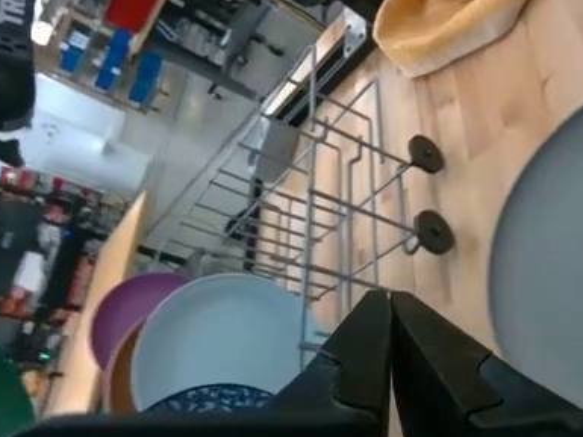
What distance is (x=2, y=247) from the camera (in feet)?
9.64

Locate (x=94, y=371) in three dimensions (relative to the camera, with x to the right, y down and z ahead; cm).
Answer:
(-73.2, 57.5, 191.6)

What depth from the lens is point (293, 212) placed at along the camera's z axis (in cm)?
75.6

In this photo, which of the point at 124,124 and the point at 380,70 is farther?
the point at 124,124

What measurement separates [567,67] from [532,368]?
25.9cm

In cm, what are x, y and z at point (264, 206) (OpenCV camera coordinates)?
(-4.3, -2.0, 84.0)

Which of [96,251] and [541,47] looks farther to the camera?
[96,251]

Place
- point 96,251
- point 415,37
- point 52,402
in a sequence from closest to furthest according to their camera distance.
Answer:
point 415,37
point 52,402
point 96,251

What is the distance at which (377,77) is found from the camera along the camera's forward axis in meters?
0.69

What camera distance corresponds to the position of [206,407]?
0.40 meters

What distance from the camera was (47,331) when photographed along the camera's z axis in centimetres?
300.5

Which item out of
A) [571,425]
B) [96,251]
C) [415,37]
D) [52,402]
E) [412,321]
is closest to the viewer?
[571,425]

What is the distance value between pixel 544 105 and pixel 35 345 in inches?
124.63

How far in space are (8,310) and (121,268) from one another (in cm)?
128.4

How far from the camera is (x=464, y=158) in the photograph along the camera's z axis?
1.571 ft

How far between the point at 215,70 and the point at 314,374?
3.67 meters

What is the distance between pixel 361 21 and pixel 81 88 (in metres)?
5.66

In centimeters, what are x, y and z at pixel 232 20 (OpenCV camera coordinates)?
(-41.6, -143.8, 363.4)

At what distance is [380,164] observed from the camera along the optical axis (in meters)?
0.60

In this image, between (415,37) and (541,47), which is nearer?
(541,47)

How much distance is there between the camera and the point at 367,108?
680 mm

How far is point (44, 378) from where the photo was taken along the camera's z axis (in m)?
2.66

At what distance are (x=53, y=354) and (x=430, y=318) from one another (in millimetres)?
3036
